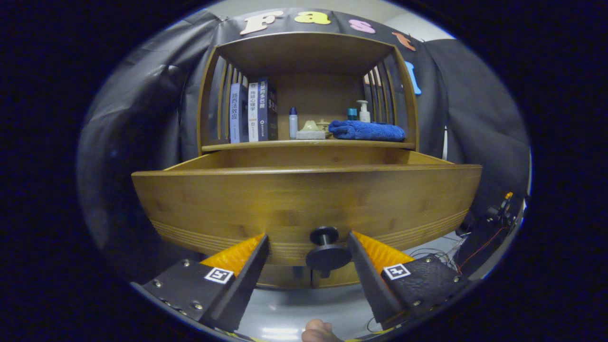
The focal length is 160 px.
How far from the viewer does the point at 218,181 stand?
12.7 cm

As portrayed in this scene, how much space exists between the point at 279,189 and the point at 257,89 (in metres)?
0.499

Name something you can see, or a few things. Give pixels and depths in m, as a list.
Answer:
- soap dish [311, 133]: 0.361 m
- small bottle [293, 123]: 0.536 m
- folded blue towel [367, 130]: 0.331 m
- wooden drawer [304, 199]: 0.134 m
- pump bottle [364, 111]: 0.537 m

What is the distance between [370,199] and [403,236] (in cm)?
8.7

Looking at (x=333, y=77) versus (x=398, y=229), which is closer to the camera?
(x=398, y=229)

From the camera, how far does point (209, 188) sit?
0.129 m

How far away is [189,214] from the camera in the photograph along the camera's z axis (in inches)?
5.49

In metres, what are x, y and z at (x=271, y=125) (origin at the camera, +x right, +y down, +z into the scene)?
(-0.131, -0.221, 0.533)

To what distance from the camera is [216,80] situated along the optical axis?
518 mm

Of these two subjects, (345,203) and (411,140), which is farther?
(411,140)

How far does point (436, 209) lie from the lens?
14.6 centimetres

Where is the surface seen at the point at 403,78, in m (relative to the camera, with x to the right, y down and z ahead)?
(0.269, -0.317, 0.278)

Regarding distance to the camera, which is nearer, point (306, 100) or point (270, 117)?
point (270, 117)

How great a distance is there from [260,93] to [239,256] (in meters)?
0.540

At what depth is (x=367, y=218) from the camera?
0.466ft

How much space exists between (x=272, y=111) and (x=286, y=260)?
55.4cm

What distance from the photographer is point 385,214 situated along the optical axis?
0.466 ft

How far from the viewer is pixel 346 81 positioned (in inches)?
22.72
